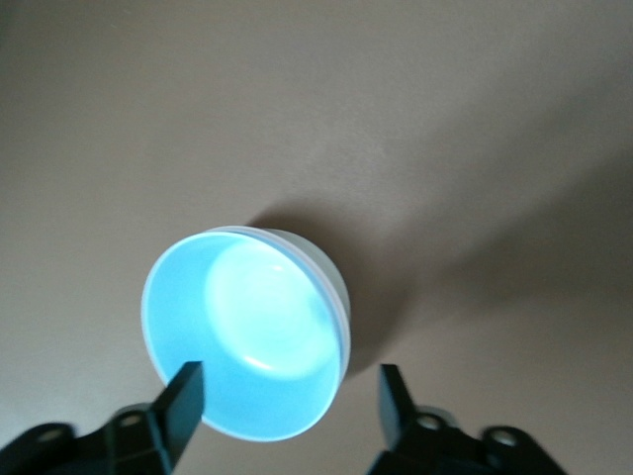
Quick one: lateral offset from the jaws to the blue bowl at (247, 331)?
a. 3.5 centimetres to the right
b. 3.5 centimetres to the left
b. 3.5 centimetres to the left

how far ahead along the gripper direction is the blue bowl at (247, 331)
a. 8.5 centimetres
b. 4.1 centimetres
a. 8.5 centimetres

